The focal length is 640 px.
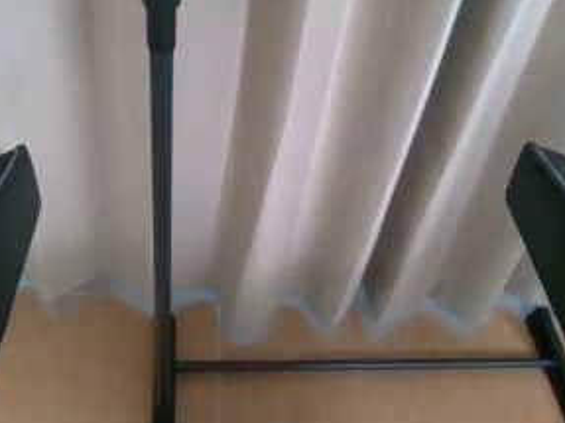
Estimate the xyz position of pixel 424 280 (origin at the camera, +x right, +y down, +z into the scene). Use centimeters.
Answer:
(26.1, 12.6, 123.5)

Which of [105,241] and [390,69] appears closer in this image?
[390,69]

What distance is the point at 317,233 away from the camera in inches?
44.81

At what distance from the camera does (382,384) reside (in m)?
1.23

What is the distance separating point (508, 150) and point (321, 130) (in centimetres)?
30.2

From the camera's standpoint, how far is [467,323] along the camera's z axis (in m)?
1.32

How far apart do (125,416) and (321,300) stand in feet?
1.37

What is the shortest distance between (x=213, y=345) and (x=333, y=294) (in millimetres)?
250

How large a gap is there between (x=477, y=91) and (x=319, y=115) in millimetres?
210

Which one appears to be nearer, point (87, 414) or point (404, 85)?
point (404, 85)

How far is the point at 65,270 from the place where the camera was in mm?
1194

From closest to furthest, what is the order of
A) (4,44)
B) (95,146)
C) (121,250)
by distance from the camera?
(4,44), (95,146), (121,250)

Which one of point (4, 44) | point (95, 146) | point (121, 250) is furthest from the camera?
point (121, 250)

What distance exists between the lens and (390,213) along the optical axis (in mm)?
1085

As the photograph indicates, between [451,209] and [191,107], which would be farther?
[451,209]

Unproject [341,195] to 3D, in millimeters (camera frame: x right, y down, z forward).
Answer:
(94, -27, 1060)

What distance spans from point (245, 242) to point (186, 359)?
29.4 cm

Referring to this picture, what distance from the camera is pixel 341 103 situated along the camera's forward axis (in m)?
0.94

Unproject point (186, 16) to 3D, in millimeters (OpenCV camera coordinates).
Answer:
(-121, -244, 796)

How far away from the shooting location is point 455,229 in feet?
3.85

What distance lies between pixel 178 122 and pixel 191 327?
0.49 m

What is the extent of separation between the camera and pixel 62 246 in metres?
1.14

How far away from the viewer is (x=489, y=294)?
1.23m
